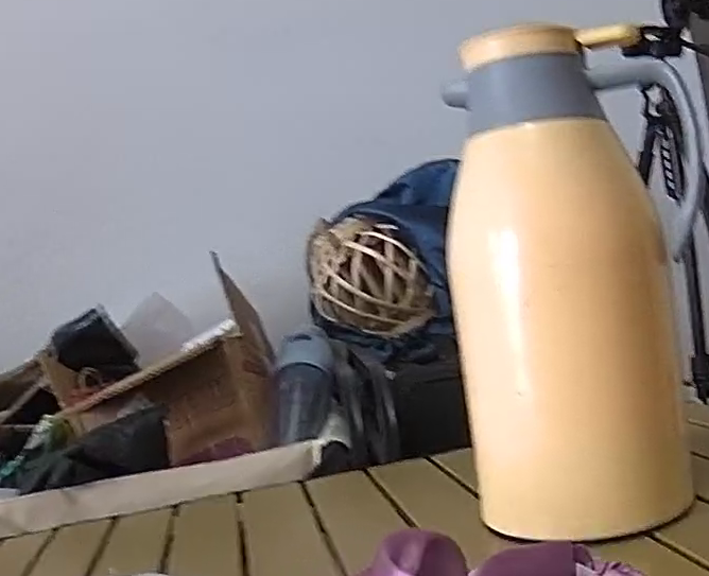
Please tell me whether the point at 552,157 or the point at 249,227 is farther from the camera.
the point at 249,227
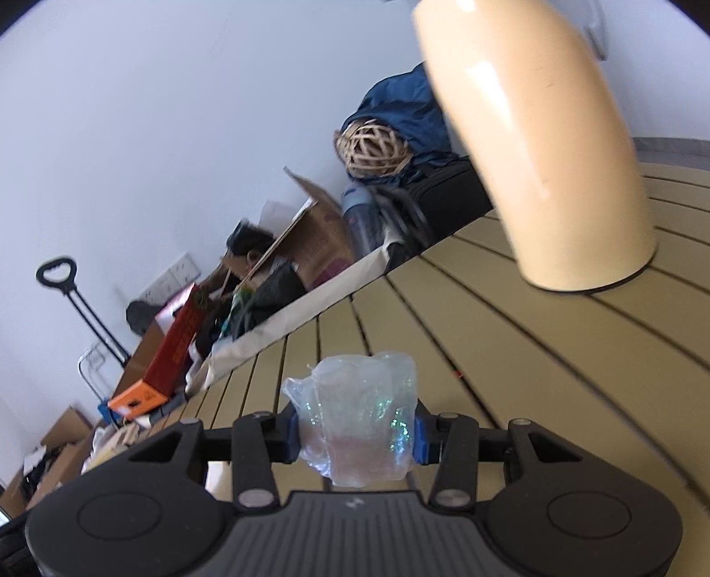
Please tell me whether the point at 297,332 or the point at 207,348 is farther from the camera.
the point at 207,348
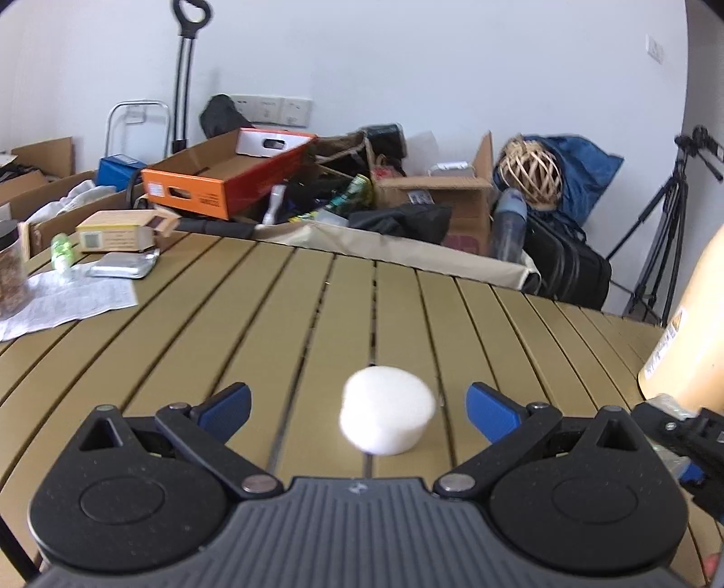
Please tell me whether the point at 229,41 or the point at 191,302 is farther from the camera.
the point at 229,41
